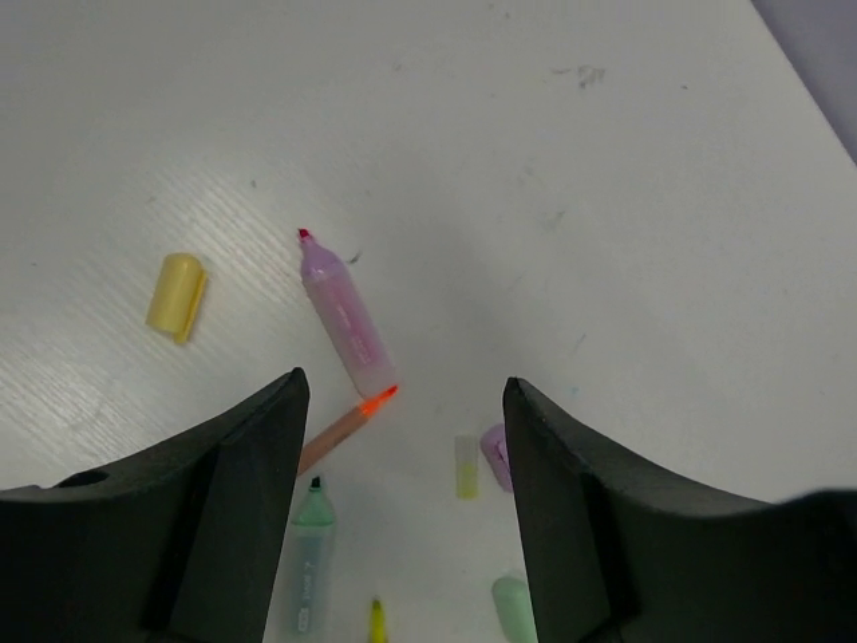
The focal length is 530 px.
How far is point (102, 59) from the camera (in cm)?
26.8
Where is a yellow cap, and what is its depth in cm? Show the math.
Location: (182, 277)
Endpoints: (166, 330), (190, 255)
Span in pixels = sqrt((190 - 166)^2 + (330 - 255)^2) = 79 px
True span ≈ 4.0 cm
Depth = focal length * true span / span in pixels = 530 * 4.0 / 79 = 26.8 cm
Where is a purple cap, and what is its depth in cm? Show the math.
Location: (492, 442)
Endpoints: (491, 427), (498, 482)
Span in pixels = sqrt((498 - 491)^2 + (482 - 427)^2) = 55 px
True span ≈ 3.6 cm
Depth = focal length * true span / span in pixels = 530 * 3.6 / 55 = 34.7 cm
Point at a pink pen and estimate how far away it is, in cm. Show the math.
Location: (328, 284)
Endpoints: (303, 229), (380, 393)
Span in pixels = sqrt((380 - 303)^2 + (393 - 229)^2) = 181 px
True span ≈ 10.5 cm
Depth = focal length * true span / span in pixels = 530 * 10.5 / 181 = 30.7 cm
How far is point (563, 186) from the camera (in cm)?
36.1
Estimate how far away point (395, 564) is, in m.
0.318
